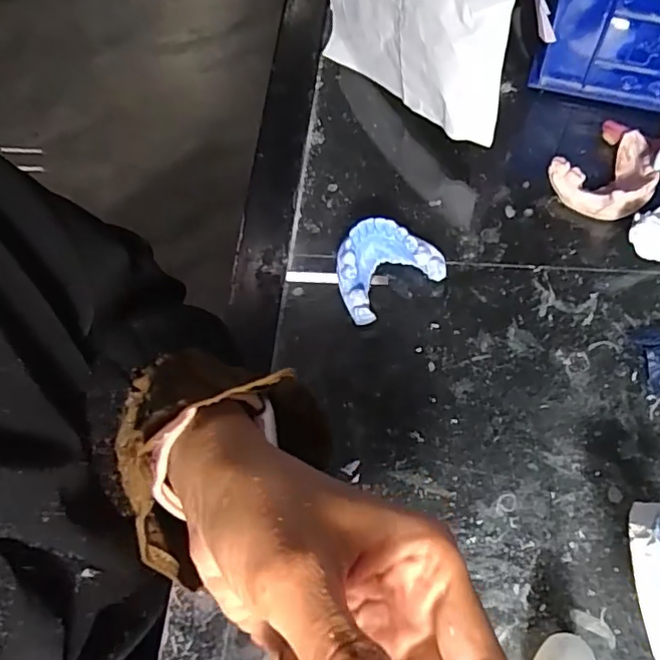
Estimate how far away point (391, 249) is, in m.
0.314
